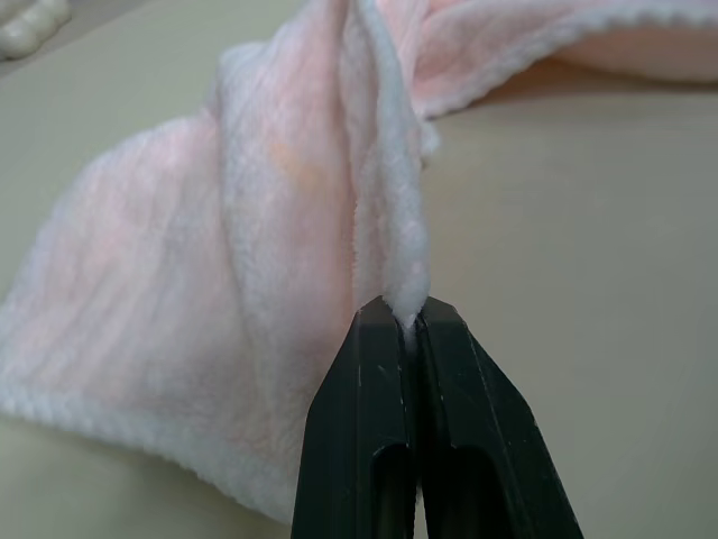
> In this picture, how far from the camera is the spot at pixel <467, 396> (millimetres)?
~65 millimetres
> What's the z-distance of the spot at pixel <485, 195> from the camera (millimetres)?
~152 millimetres
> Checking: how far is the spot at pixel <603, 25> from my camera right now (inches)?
~6.4 inches
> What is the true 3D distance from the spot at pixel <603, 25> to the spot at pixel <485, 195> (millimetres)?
~82 millimetres
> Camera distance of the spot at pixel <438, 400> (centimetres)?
~6.4 centimetres
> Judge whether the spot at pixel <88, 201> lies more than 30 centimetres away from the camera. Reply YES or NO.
NO
